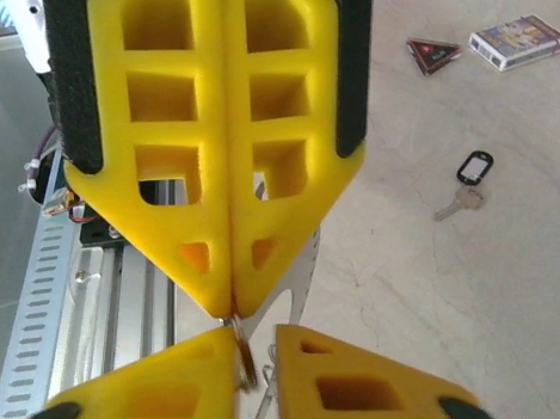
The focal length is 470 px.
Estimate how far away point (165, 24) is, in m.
0.076
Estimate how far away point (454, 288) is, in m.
0.373
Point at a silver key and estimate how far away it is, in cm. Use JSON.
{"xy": [468, 198], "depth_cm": 42.6}
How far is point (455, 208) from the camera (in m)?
0.421
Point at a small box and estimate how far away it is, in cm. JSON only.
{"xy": [514, 43], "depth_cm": 53.2}
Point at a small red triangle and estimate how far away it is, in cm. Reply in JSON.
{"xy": [431, 55], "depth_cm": 55.2}
